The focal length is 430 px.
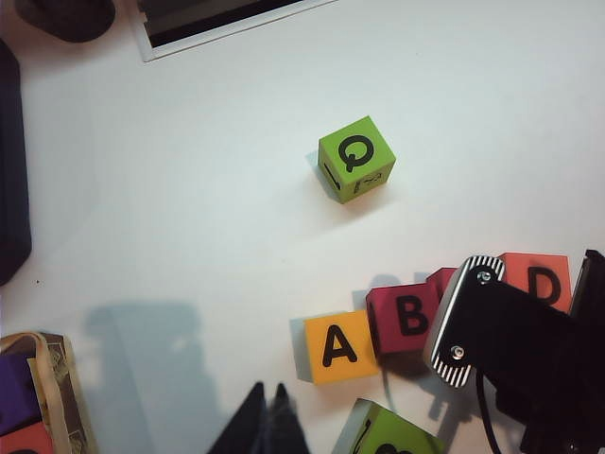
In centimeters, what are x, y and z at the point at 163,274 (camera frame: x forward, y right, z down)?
(40.0, -13.7, 4.3)

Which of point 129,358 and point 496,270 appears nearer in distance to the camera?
point 496,270

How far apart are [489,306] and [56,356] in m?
0.34

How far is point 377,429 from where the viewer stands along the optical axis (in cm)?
31.4

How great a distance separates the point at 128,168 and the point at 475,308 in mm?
351

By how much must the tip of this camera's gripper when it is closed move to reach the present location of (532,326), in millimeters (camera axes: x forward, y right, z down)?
(143, 131, 16)

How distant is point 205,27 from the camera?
1.574ft

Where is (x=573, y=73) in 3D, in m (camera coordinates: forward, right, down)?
(0.458, 0.279, -0.165)

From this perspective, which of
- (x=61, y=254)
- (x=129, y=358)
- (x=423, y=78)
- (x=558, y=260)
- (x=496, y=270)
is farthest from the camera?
(x=423, y=78)

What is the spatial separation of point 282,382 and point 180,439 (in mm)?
95

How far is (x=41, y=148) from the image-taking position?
1.441 feet

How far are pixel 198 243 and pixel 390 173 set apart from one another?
200 mm

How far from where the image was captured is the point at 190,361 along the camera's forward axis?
0.38 m

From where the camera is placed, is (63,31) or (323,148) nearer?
(323,148)

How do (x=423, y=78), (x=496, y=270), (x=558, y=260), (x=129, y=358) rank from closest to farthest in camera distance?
(x=496, y=270) → (x=558, y=260) → (x=129, y=358) → (x=423, y=78)

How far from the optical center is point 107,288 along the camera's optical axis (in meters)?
0.40

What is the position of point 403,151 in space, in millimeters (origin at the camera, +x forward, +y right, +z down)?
(434, 94, -77)

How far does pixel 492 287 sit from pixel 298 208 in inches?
8.48

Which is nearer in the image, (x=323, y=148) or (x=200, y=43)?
(x=323, y=148)

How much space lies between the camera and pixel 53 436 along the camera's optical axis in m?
0.32

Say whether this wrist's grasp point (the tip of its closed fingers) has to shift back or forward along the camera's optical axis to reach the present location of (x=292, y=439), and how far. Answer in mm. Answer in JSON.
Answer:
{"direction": "back", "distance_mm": 17}

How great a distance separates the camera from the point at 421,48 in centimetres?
46.9

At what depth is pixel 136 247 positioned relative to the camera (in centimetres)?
40.8

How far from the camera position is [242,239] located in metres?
0.41

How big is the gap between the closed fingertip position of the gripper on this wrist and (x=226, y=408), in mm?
301

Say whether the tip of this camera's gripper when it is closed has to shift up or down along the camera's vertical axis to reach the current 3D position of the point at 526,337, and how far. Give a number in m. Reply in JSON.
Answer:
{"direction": "down", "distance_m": 0.022}

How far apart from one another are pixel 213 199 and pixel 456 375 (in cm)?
27.8
